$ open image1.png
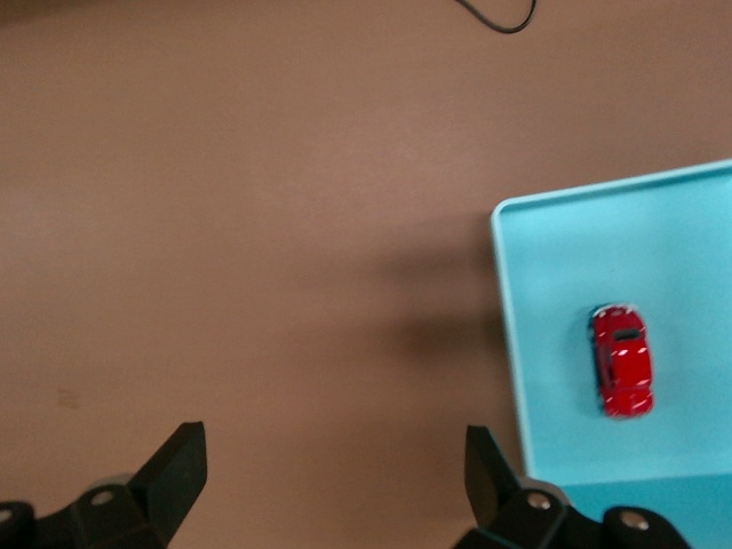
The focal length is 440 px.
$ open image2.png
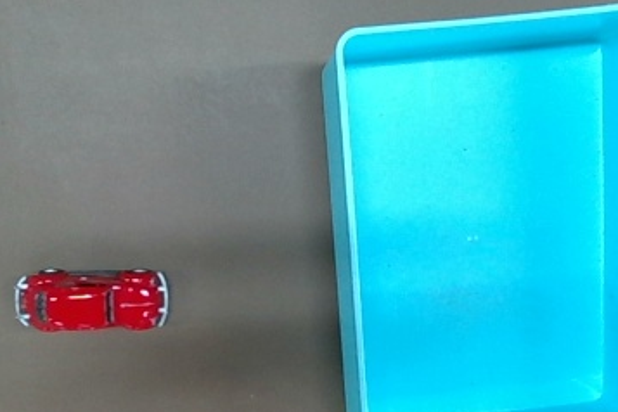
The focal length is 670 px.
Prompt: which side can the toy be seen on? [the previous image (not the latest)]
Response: right

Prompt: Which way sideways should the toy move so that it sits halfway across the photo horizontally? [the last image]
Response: right

